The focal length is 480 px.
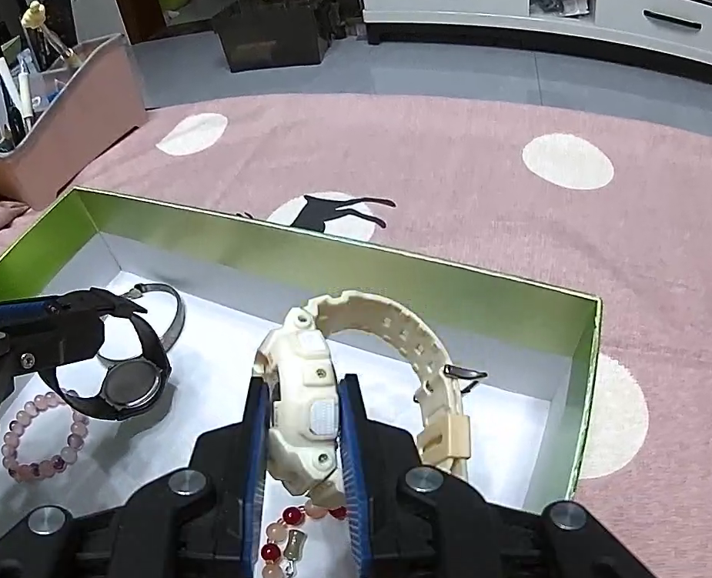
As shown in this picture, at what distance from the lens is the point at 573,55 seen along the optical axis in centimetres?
144.4

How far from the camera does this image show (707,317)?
0.719 feet

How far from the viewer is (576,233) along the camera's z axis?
27.4 centimetres

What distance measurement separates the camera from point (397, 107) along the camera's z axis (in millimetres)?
384

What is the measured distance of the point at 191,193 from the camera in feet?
1.129

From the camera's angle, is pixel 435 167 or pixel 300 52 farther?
pixel 300 52

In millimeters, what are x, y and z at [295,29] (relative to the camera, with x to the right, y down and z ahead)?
(-195, -903, 1468)

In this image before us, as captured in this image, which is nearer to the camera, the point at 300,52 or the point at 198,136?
the point at 198,136

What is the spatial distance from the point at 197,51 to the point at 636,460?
7.332ft

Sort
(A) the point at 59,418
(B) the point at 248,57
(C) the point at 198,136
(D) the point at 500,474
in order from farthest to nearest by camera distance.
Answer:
1. (B) the point at 248,57
2. (C) the point at 198,136
3. (A) the point at 59,418
4. (D) the point at 500,474

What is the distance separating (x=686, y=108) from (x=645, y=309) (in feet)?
4.813

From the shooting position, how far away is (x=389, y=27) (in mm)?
1573

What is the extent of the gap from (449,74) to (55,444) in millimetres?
1499

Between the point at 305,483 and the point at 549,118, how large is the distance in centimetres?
36.2

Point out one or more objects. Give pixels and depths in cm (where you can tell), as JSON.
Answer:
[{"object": "pink bead bracelet", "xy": [45, 436]}, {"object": "cream watch", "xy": [314, 409], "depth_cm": 10.8}]

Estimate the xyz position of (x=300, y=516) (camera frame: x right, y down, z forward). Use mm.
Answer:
(-21, 93, 177)

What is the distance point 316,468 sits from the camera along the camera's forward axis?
107mm

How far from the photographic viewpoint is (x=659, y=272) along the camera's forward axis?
24.6 cm
